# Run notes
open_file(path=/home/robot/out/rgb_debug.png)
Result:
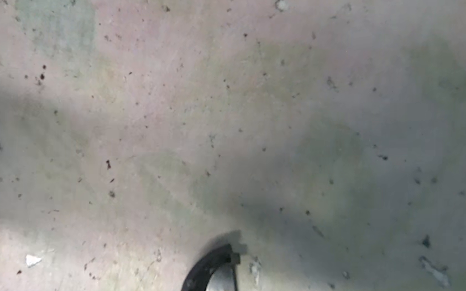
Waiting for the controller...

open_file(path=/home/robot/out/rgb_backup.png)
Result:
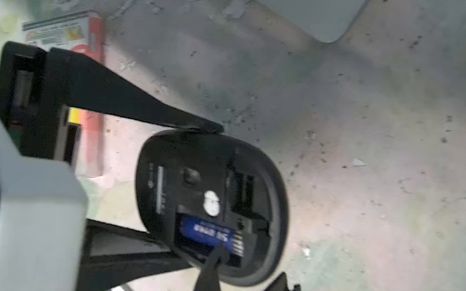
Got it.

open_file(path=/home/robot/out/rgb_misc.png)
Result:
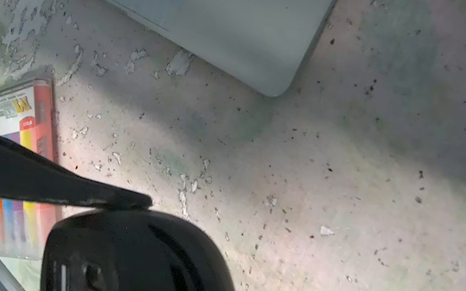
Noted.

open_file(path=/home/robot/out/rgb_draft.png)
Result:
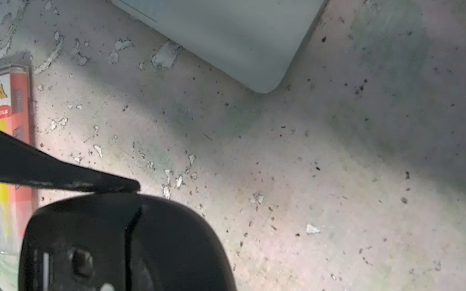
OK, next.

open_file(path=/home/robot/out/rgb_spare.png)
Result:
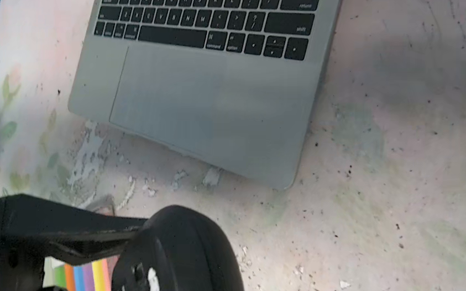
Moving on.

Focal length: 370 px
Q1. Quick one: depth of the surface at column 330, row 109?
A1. 11.4 in

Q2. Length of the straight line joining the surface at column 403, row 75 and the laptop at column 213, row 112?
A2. 5.8 in

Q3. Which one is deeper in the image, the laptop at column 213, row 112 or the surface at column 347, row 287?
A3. the laptop at column 213, row 112

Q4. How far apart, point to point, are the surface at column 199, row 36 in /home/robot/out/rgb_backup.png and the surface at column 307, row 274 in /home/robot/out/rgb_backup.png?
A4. 6.8 in

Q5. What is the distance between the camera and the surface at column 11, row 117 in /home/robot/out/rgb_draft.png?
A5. 10.5 in

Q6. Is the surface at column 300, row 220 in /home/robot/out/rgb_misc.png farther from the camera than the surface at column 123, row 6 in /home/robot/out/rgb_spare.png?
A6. no

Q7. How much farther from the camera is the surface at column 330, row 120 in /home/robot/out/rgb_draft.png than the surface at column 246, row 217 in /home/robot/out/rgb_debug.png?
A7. 2.2 in

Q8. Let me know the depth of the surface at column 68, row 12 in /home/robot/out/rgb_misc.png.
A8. 11.4 in

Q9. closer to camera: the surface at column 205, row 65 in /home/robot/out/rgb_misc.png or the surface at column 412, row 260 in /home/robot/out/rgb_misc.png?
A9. the surface at column 412, row 260 in /home/robot/out/rgb_misc.png

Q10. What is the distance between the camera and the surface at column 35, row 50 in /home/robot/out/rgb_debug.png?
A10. 5.5 in

